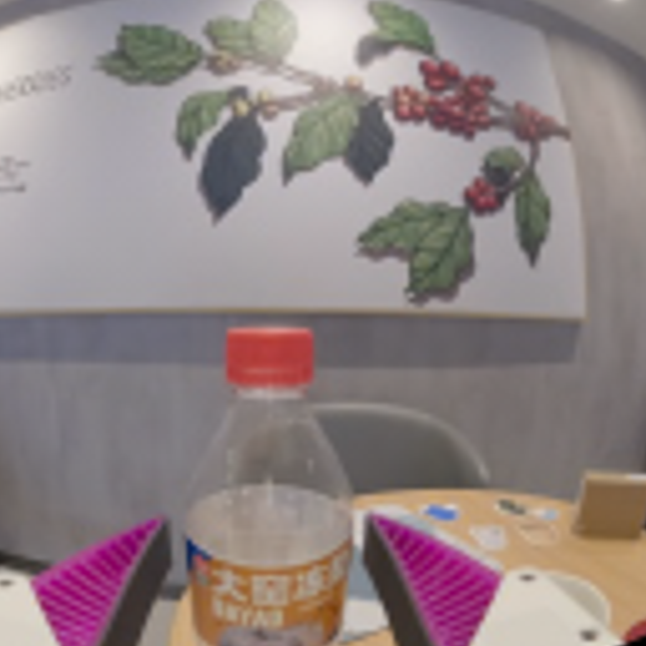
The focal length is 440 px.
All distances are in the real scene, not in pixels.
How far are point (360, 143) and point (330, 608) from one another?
1.337 metres

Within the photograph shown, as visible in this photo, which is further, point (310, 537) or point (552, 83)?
point (552, 83)

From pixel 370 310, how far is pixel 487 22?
4.201 feet

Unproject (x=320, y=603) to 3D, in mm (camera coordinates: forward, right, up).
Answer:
(134, 2, -98)

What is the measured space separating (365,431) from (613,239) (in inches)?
50.68

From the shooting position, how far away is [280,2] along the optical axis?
49.22 inches

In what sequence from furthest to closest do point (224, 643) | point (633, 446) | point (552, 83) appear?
point (633, 446) → point (552, 83) → point (224, 643)

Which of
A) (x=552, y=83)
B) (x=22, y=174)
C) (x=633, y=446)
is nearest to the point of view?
(x=22, y=174)

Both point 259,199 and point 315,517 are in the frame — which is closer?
point 315,517

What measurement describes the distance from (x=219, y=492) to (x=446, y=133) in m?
1.445

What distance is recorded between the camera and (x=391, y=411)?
1181mm

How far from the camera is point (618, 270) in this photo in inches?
58.22

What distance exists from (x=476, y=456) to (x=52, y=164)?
1.520 m

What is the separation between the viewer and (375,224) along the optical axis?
4.290ft

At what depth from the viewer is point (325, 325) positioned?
1338 mm

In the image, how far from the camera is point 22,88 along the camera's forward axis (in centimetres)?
114.7

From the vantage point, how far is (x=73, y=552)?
4.196 feet

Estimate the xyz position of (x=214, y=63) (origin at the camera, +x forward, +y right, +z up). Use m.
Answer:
(1.231, -0.323, 0.859)

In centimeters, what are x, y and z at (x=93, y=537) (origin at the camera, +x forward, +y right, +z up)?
(128.8, -80.7, -76.5)

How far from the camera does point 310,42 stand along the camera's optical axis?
1266 mm

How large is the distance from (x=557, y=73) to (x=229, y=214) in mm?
1506

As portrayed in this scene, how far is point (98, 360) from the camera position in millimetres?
1274

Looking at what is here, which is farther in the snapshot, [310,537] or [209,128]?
[209,128]
